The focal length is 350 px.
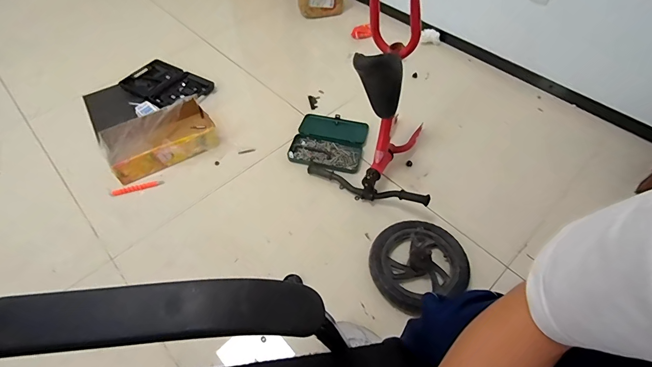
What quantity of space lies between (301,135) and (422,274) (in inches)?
25.04

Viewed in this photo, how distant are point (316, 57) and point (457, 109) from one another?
2.210ft

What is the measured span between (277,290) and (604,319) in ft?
0.804

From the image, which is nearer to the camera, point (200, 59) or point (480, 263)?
point (480, 263)

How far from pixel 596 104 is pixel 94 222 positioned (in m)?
1.812

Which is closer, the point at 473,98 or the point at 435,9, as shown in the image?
the point at 473,98

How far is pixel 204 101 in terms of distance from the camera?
4.594 feet

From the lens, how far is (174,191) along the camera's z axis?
3.792ft

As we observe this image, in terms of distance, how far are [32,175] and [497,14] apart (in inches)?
71.80

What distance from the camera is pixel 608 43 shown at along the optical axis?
3.859 ft

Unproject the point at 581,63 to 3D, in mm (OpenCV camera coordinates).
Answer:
(946, -445, 1283)

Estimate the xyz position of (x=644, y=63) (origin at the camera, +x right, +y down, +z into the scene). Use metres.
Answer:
(1.036, -0.391, 1.127)

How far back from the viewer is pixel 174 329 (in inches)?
10.41

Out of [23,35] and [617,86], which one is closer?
[617,86]

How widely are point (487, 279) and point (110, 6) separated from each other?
224.6 centimetres

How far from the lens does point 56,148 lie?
126.0cm

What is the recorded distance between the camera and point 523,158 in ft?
4.141

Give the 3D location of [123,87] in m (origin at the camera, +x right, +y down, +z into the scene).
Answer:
(-0.836, -0.394, 1.429)

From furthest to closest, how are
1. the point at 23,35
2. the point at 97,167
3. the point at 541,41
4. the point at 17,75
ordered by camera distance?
the point at 23,35, the point at 17,75, the point at 541,41, the point at 97,167

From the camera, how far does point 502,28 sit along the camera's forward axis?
141.3 cm

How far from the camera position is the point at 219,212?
43.76 inches

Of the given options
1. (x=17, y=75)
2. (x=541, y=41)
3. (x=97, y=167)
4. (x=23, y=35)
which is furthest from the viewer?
(x=23, y=35)

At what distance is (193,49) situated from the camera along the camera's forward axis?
5.287 ft
